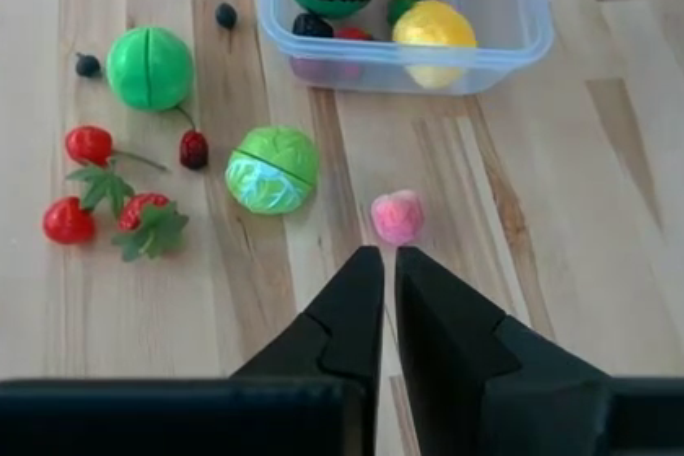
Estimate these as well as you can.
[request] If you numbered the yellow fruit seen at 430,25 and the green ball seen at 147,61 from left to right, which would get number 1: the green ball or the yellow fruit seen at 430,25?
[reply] the green ball
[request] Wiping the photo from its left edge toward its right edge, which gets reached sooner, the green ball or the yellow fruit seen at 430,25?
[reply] the green ball
